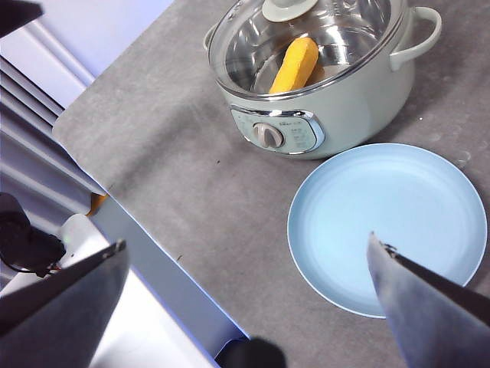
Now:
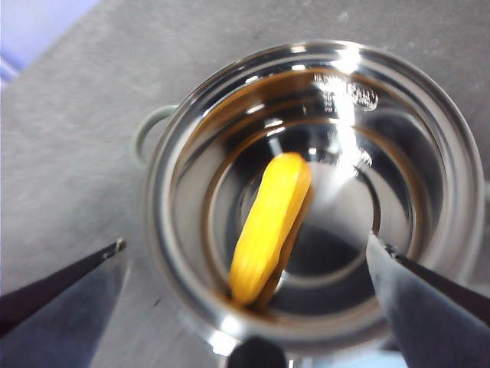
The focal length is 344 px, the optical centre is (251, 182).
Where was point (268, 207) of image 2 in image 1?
[288, 66]
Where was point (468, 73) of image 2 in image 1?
out of view
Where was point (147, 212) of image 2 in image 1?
[213, 66]
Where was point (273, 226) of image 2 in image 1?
[292, 74]
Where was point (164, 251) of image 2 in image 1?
[224, 79]
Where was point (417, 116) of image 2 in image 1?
out of view
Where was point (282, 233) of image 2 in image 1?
[298, 79]
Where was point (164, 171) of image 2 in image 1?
[222, 48]
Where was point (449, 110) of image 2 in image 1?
out of view
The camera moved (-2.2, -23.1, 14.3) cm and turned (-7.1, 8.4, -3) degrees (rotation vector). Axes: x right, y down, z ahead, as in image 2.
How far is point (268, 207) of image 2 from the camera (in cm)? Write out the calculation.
In image 1: (288, 66)
Lens distortion: small
Corrected for the turn = (288, 66) rotated by (7.1, -8.4, 3) degrees = (245, 18)
Disparity in y = 18 − 207 = -189 px
Pixels from centre = 18 − 182 = -164 px
Depth = (focal length × move down − pixels from centre × move ahead) ÷ disparity = (344 × (-23.1) − (-164) × 14.3) ÷ (-189) = (-7946.4 − (-2345.2)) ÷ (-189) = -5601.2 ÷ (-189) = 29.6 cm
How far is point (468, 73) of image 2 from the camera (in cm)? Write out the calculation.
In image 1: out of view, so can't triangulate
Estimated depth ≈ 39.5 cm
